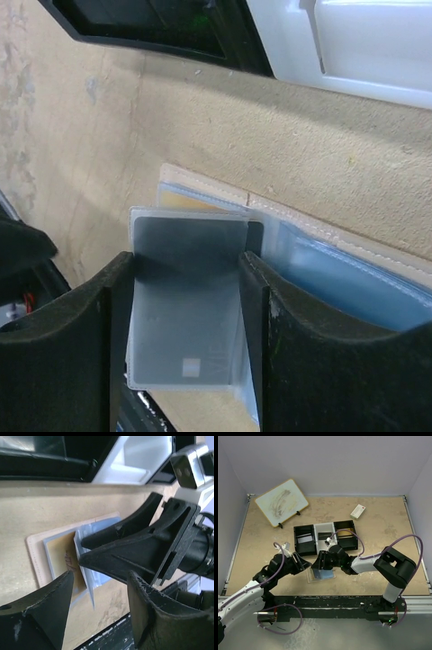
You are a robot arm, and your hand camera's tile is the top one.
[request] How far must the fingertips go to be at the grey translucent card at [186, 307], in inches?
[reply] It's 0.9 inches.
